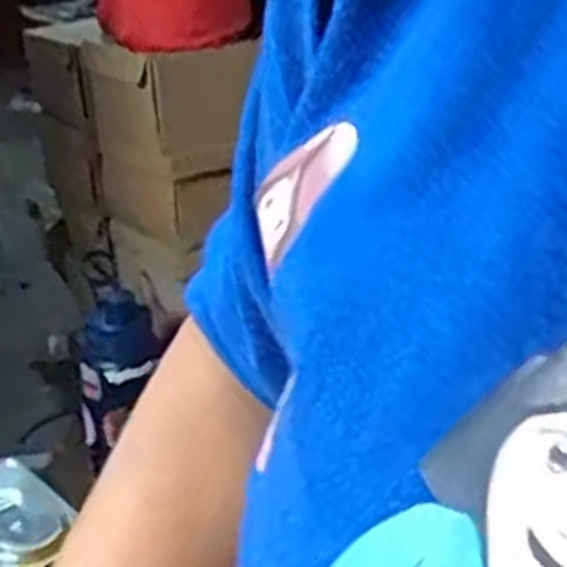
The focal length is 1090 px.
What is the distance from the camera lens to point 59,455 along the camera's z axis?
141.1 cm

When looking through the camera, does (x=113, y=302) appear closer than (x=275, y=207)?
No

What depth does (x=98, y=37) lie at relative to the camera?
3.941 feet

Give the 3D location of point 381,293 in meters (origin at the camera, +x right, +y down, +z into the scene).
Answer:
(0.016, 0.002, 0.181)

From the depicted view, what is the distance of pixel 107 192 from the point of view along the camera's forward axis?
1254 millimetres

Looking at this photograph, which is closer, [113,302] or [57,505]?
[57,505]

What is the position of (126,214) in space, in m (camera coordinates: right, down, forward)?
(-0.178, -0.078, 1.228)

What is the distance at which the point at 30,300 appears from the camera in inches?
69.78

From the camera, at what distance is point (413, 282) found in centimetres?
17.8

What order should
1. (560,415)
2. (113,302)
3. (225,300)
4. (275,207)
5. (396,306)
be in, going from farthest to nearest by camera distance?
(113,302)
(225,300)
(275,207)
(396,306)
(560,415)

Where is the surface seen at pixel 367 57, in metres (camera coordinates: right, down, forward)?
(0.017, -0.045, 0.216)

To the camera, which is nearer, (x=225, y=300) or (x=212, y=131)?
(x=225, y=300)

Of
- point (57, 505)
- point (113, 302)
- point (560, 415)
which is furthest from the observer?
point (113, 302)

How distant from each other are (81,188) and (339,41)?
110.1cm

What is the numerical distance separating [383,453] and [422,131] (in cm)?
5.8

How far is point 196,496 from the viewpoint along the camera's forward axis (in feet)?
1.222

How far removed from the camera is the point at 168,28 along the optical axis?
108.5cm

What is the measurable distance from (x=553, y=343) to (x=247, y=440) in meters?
0.224

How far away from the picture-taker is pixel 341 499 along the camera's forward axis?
0.170 metres

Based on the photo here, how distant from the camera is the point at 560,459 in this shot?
0.507ft

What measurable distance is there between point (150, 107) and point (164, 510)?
780mm

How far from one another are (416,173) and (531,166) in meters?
0.021

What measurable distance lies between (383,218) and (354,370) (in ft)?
0.092
